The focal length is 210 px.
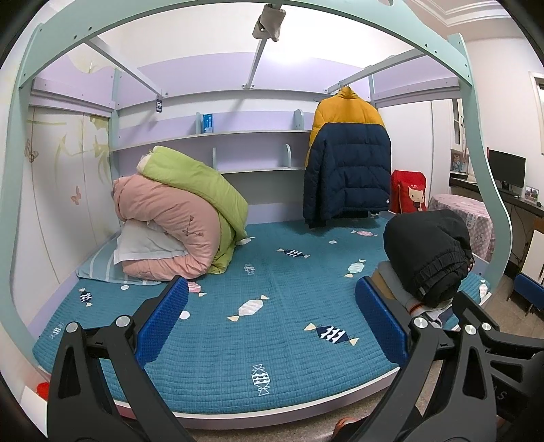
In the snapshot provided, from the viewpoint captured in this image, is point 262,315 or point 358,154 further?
point 358,154

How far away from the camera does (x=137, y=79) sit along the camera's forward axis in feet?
2.279

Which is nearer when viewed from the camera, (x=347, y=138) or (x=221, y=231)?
(x=221, y=231)

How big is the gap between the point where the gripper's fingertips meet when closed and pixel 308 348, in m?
0.535

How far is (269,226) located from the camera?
4.797 ft

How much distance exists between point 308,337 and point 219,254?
565 mm

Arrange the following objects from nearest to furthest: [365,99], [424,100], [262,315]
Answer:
[262,315]
[424,100]
[365,99]

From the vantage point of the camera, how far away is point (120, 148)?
1.058 metres

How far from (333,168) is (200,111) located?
0.938m

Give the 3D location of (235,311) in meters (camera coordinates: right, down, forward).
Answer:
(-0.136, 0.327, 0.693)

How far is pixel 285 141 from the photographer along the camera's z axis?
1334 mm

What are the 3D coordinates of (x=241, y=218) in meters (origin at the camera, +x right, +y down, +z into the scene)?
(-0.166, -0.012, 1.086)

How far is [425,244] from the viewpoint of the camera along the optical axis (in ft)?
1.554

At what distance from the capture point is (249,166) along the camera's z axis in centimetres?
134.9

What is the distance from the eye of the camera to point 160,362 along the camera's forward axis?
1.430 feet

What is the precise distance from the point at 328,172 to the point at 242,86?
2.667 ft

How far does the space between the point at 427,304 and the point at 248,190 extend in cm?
125.2

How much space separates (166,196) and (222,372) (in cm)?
71.3

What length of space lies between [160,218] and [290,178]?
0.940 m

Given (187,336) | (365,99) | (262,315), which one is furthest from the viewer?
(365,99)

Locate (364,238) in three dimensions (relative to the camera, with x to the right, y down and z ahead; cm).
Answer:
(56.5, 10.7, 121.1)

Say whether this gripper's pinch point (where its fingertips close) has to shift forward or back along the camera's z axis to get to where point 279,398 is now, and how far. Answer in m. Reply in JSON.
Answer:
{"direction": "forward", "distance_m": 0.246}

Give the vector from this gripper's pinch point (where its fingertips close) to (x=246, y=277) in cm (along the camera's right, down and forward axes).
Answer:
(-12.0, 21.5, 76.9)

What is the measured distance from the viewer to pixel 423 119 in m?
1.562

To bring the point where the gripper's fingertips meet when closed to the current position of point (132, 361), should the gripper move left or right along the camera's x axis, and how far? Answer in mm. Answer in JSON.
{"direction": "left", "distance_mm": 50}

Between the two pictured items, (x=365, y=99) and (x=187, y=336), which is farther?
(x=365, y=99)

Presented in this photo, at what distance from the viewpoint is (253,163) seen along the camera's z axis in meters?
1.347
